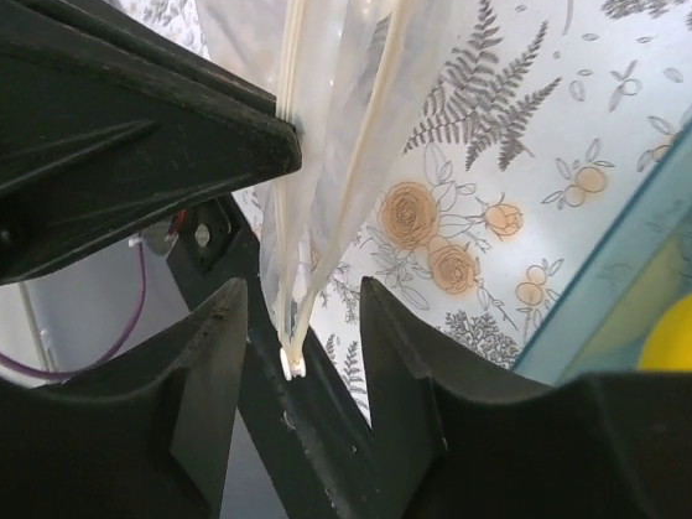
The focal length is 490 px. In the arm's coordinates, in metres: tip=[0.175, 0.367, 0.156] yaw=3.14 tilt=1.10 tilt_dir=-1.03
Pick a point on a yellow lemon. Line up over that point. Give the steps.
Yellow lemon: at (674, 344)
Going straight down, the gripper lands at: (313, 288)
Gap right in the image: about 0.078 m
Gap up in the image: about -0.021 m
Image right, in the arm's axes = (cos(yaw), sin(yaw)) = (cos(3.14), sin(3.14)) = (-1.000, 0.002)
Image up, in the arm's axes = (-sin(yaw), cos(yaw)) = (-0.002, -1.000)
Move = gap right * image right + gap up * image up = 0.078 * (-1.000, 0.002) + (-0.021) * (-0.002, -1.000) = (-0.078, 0.021) m
Goal = tip + move = (0.175, 0.367) + (-0.078, 0.021) = (0.097, 0.388) m
Distance to move = sqrt((-0.078)^2 + 0.021^2) = 0.081 m
Lined up already (within 0.02 m)? 0.081 >= 0.02, so no
